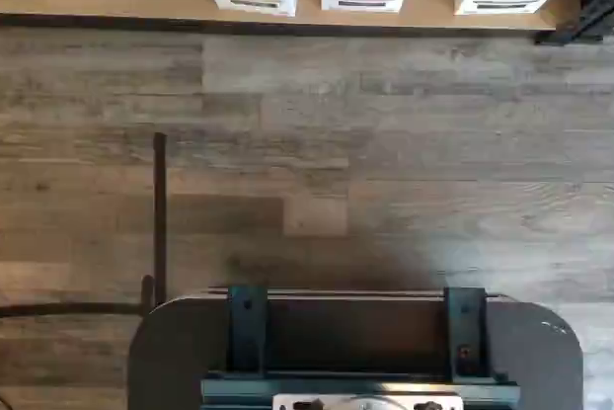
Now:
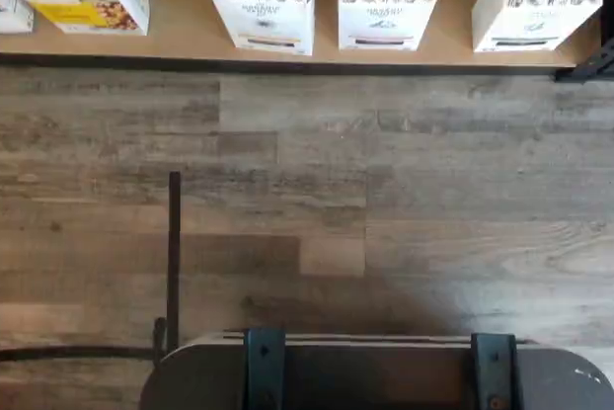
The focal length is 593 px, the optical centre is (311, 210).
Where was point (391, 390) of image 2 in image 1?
[368, 341]
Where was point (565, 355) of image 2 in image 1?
[532, 307]
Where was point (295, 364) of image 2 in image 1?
[277, 317]
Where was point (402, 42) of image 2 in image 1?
[384, 4]
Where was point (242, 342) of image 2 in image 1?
[226, 296]
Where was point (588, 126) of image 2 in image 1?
[566, 89]
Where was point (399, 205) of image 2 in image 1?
[380, 167]
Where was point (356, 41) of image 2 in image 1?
[339, 2]
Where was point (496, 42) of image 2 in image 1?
[476, 5]
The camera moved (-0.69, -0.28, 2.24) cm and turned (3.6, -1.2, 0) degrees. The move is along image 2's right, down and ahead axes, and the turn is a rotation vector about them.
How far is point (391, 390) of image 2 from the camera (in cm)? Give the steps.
In image 1: (368, 341)
Lens distortion: small
Without the rotation = (368, 341) rotated by (-3.6, 1.2, 0) degrees = (382, 381)
Parallax in x = 382 − 391 = -9 px, too small to triangulate
Depth ≈ 62.1 cm
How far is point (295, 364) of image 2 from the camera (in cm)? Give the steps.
In image 1: (277, 317)
Lens distortion: small
Without the rotation = (277, 317) rotated by (-3.6, 1.2, 0) degrees = (289, 356)
Parallax in y = 356 − 364 = -8 px, too small to triangulate
Depth ≈ 62.8 cm
